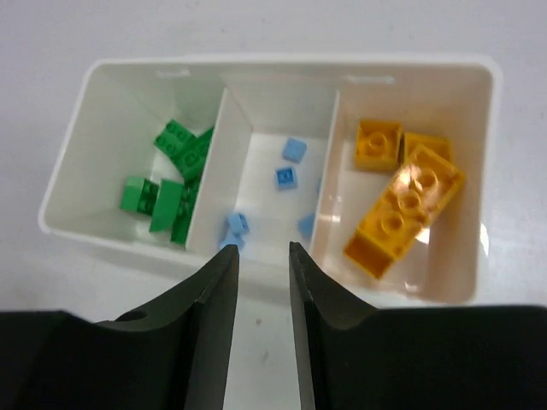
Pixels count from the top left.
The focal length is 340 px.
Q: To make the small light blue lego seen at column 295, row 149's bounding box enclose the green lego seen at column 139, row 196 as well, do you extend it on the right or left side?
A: Left
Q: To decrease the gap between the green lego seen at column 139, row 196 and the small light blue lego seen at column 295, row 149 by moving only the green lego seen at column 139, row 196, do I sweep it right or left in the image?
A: Right
